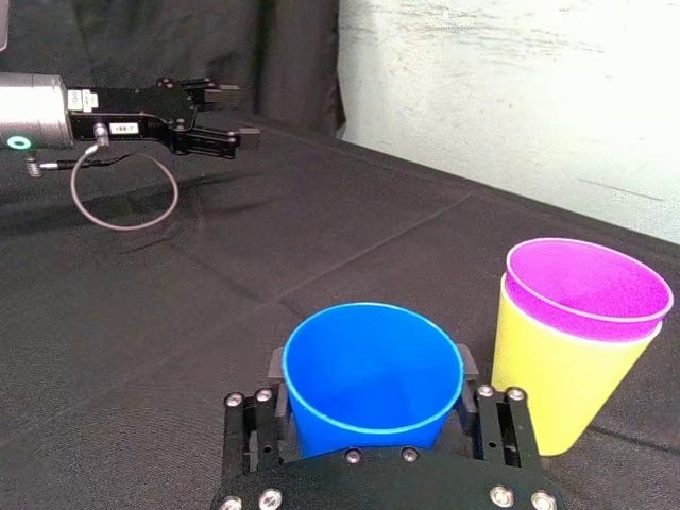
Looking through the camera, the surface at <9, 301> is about 30 cm away.
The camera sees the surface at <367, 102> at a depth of 98 cm.
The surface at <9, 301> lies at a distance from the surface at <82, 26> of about 55 cm.
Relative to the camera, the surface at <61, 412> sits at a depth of 22 cm.
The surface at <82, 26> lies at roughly 64 cm from the camera.
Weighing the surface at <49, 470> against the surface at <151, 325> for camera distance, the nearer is the surface at <49, 470>.
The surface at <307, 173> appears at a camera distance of 55 cm.
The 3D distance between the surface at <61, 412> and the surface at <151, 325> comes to 8 cm.
